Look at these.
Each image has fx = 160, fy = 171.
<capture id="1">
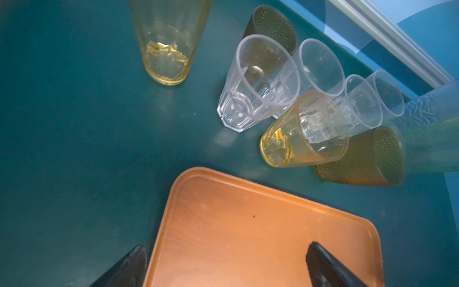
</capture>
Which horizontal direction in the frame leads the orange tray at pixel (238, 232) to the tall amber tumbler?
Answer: left
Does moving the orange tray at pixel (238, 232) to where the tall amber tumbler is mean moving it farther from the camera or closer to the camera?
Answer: closer
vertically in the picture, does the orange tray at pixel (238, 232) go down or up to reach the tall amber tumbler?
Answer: up
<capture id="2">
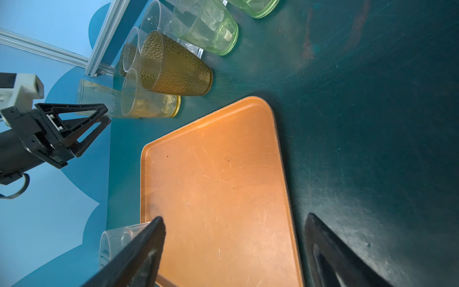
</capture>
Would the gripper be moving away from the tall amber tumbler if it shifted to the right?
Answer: Yes.
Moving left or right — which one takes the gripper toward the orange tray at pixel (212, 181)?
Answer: left
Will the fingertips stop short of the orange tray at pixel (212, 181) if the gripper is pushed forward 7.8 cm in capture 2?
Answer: Yes.
